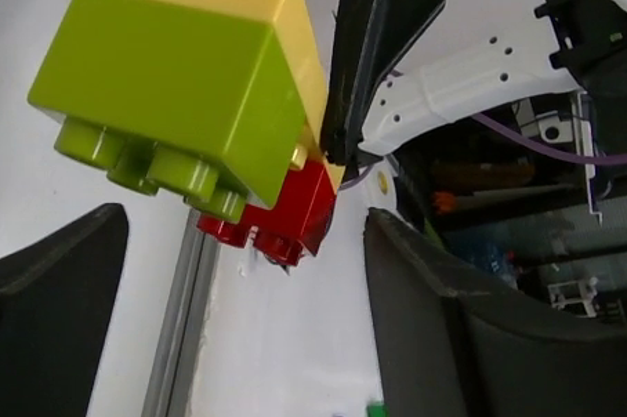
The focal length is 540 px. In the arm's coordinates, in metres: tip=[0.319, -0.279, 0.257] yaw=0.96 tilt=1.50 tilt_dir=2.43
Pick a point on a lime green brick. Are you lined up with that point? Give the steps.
Lime green brick: pixel (178, 100)
Going straight down, the gripper lands at: (237, 220)
Gap right in the picture ≈ -0.066 m
Gap up in the picture ≈ -0.021 m (measured in the arm's xy plane; from this camera angle, the point appears above the landing spot)
Picture right, in the arm's axes = (cos(yaw), sin(yaw)) = (cos(0.96), sin(0.96)) = (0.574, 0.819)
Picture up, in the arm's axes = (-sin(yaw), cos(yaw)) = (-0.819, 0.574)
Move = gap right × picture right + gap up × picture up = -0.066 × (0.574, 0.819) + (-0.021) × (-0.819, 0.574) = (-0.021, -0.066) m
New position = tip + move = (0.319, -0.279) + (-0.021, -0.066) = (0.298, -0.345) m
Distance to move = √((-0.021)² + (-0.066)²) = 0.069 m
Lined up (within 0.02 m)? 0.069 ≥ 0.02, so no
